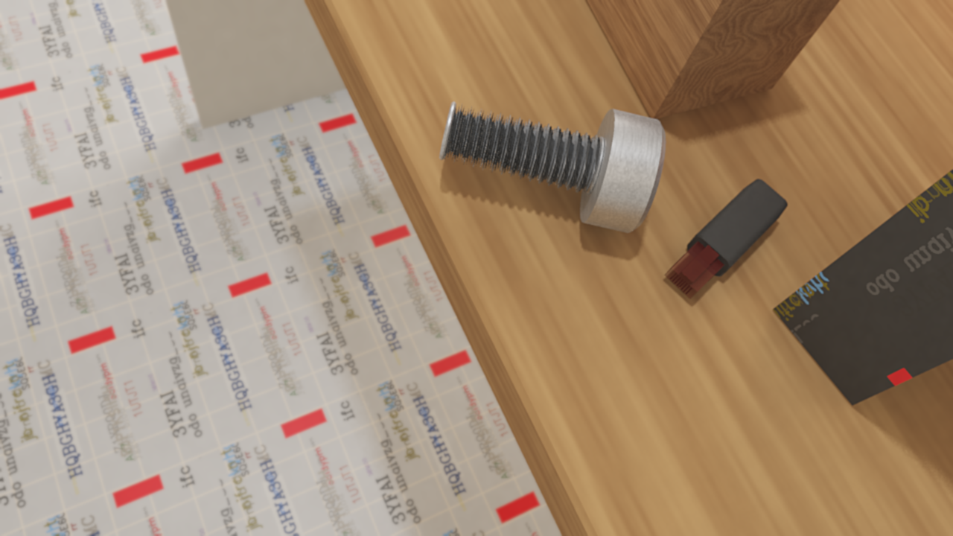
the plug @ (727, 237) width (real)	1.5 cm
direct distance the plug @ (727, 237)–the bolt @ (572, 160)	5.9 cm
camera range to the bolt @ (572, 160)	25.5 cm
